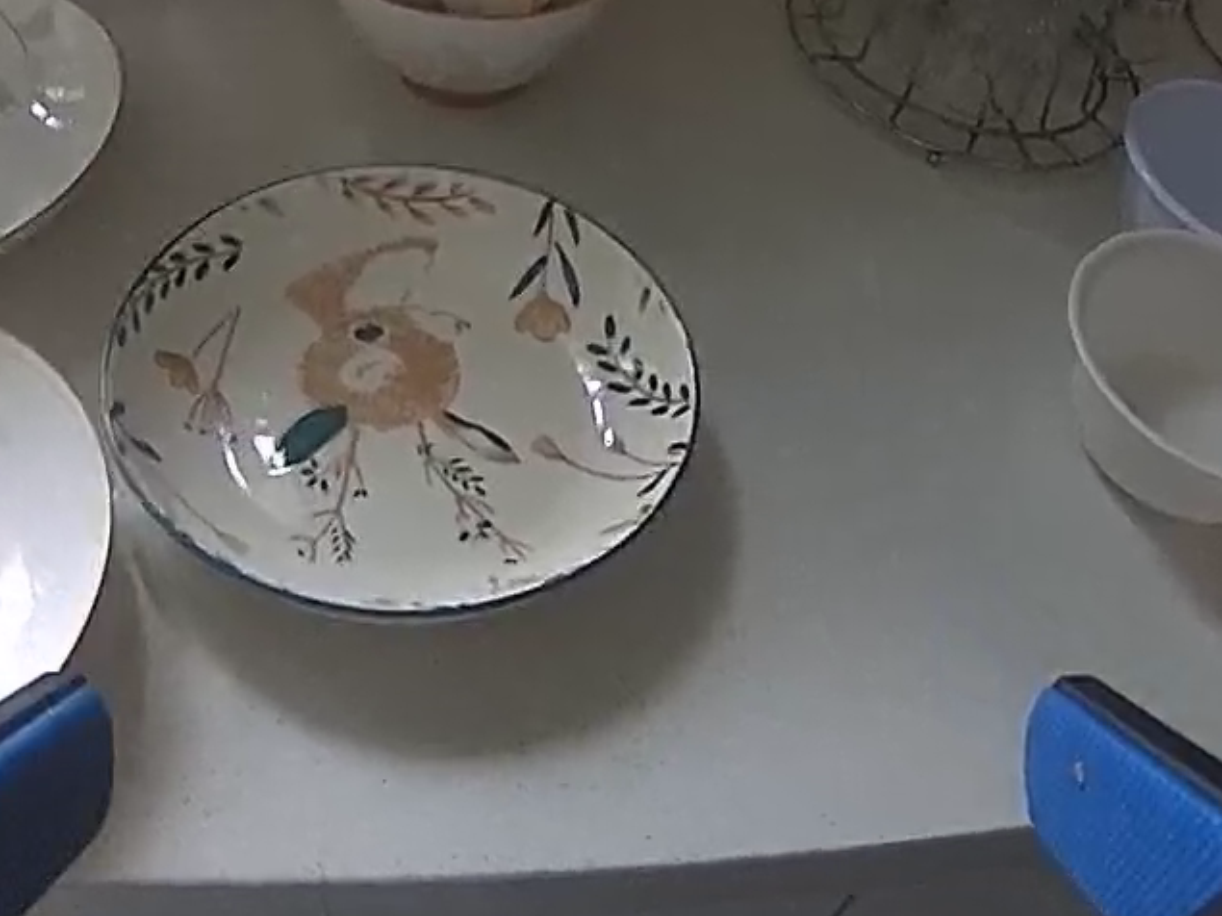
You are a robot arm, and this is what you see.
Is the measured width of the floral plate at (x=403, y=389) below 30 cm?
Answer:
yep
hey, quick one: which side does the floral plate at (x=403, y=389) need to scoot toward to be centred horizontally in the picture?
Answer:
right
